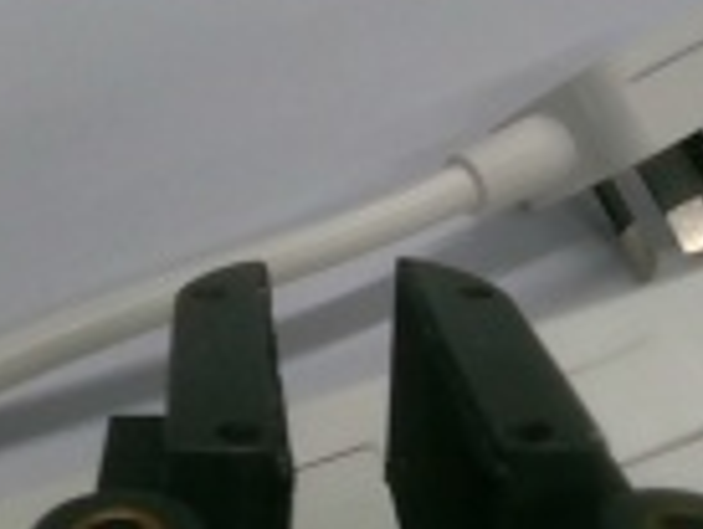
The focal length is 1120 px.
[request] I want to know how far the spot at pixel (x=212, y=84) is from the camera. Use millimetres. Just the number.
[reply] 206
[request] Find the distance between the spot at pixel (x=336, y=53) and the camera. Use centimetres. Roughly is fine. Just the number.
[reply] 21
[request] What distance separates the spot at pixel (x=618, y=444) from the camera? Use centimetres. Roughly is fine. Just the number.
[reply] 15
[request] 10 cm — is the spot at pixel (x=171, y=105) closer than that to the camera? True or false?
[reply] false
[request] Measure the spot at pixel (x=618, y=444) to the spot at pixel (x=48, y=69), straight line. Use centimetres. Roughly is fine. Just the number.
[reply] 12
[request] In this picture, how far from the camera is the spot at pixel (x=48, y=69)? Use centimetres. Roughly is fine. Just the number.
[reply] 20
